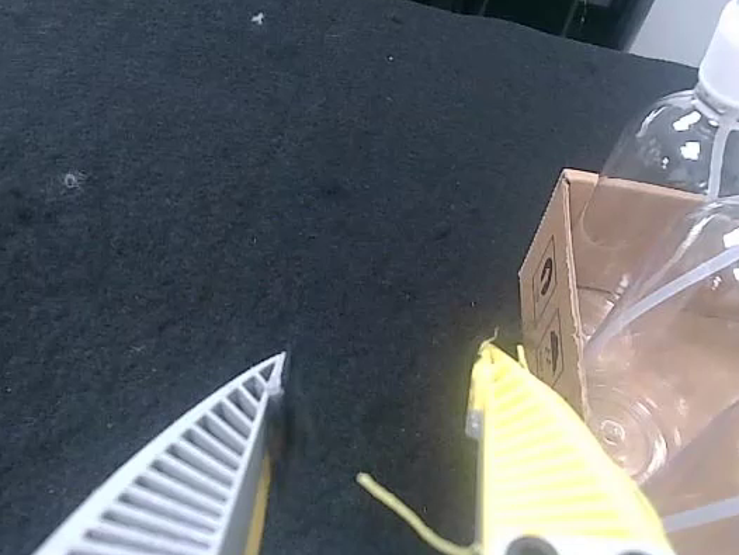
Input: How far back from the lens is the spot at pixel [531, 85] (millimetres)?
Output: 366 millimetres
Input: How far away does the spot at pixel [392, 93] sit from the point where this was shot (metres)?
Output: 0.342 metres
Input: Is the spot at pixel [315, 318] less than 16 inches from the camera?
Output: Yes
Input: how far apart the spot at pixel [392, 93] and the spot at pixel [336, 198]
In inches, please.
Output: 3.7 inches
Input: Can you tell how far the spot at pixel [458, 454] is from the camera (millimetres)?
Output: 204 millimetres
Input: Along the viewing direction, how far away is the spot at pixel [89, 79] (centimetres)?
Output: 31.5 centimetres
